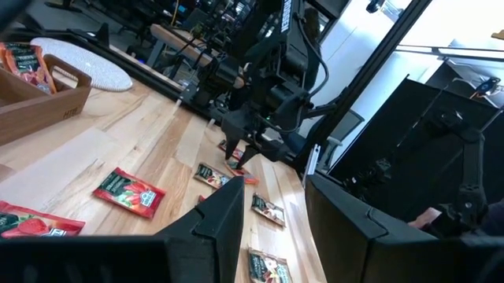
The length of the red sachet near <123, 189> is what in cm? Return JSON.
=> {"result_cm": 7.4}
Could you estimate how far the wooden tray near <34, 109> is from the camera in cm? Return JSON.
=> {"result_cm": 30.0}
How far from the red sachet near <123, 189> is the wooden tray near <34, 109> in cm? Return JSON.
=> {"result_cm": 13.9}
